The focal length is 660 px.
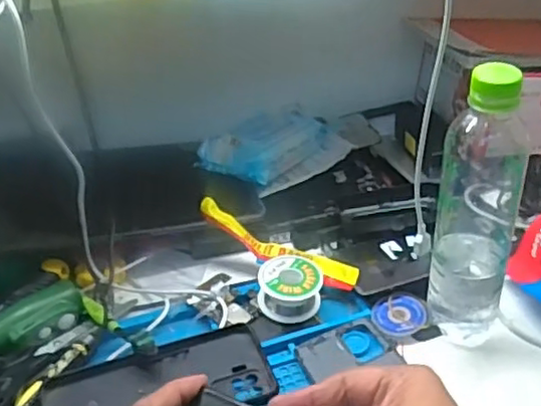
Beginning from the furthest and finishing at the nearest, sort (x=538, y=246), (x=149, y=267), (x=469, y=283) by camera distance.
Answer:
(x=149, y=267) > (x=538, y=246) > (x=469, y=283)

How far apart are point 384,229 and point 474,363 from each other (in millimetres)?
152

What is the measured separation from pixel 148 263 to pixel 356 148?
26.6cm

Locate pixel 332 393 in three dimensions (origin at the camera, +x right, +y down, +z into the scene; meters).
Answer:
(0.037, 0.114, 0.388)

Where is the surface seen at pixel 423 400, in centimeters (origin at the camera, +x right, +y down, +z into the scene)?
(8.3, 10.7, 35.0)

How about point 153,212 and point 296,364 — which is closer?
point 296,364

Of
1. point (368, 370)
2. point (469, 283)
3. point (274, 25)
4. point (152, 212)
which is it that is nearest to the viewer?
point (368, 370)

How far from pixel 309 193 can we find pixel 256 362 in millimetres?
235

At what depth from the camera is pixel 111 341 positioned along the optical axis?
0.544m

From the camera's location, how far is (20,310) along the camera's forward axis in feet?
1.813

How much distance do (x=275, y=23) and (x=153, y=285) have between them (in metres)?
0.362

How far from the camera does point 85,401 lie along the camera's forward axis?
48.6 centimetres

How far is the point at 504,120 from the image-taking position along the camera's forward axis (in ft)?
1.398

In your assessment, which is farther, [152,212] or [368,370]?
[152,212]

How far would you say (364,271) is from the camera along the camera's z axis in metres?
0.586

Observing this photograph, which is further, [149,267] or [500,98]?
[149,267]

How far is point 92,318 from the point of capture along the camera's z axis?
570mm

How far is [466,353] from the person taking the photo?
0.526m

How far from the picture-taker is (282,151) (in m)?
0.679

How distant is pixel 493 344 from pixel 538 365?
0.039 meters

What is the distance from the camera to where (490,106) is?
42.5 cm

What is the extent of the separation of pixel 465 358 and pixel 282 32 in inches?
18.01

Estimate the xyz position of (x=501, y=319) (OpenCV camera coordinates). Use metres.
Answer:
(0.199, 0.100, 0.550)
